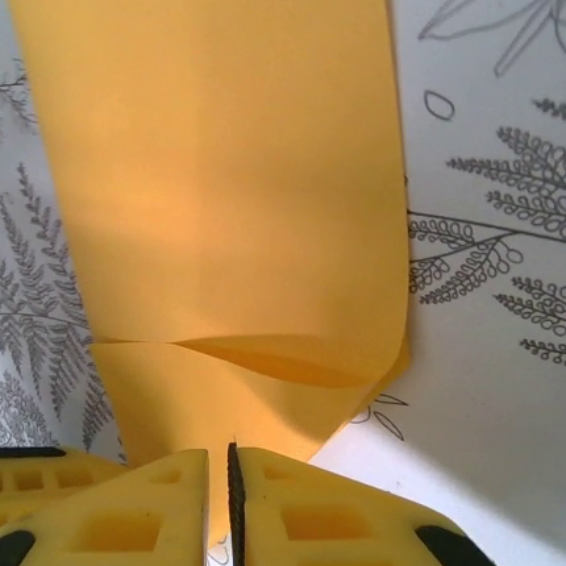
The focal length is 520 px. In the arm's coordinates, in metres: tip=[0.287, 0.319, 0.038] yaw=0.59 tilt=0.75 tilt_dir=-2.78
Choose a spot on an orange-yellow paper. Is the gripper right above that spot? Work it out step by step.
Orange-yellow paper: at (216, 96)
Going straight down, the gripper lands at: (296, 415)
Error right in the image ≈ -0.021 m
Error up in the image ≈ 0.066 m
Image right, in the arm's axes = (cos(yaw), sin(yaw)) = (cos(0.59), sin(0.59)) = (0.831, 0.556)
Image up, in the arm's axes = (-sin(yaw), cos(yaw)) = (-0.556, 0.831)
Move = error right × image right + error up × image up = -0.021 × (0.831, 0.556) + 0.066 × (-0.556, 0.831) = (-0.054, 0.043) m
New position = tip + move = (0.287, 0.319) + (-0.054, 0.043) = (0.233, 0.362) m
Distance to move = √((-0.054)² + 0.043²) = 0.069 m
Lined up (within 0.02 m)? 0.069 ≥ 0.02, so no
